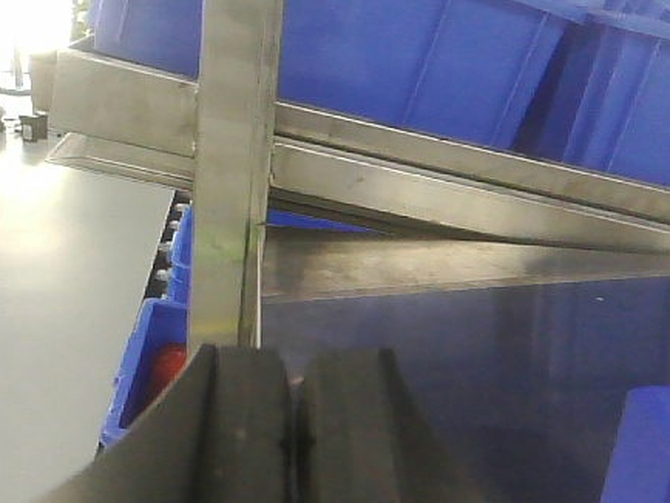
Operator: camera distance: pixel (258, 85) less than pixel (588, 37)?
a: No
b: Yes
Robot: b
Operator: Find which of pixel (468, 20) and pixel (470, 491) lies farther from the camera.
a: pixel (470, 491)
b: pixel (468, 20)
Robot: b
Operator: How far is pixel (621, 216) to pixel (258, 85)?
a: 361 mm
b: 635 mm
Robot: a
Operator: Estimate how far from the lens pixel (621, 216) is.
a: 732 mm
b: 366 mm
Robot: a
Operator: Estimate the true distance between pixel (468, 20) and pixel (477, 400).
a: 240 mm
b: 432 mm
Robot: b
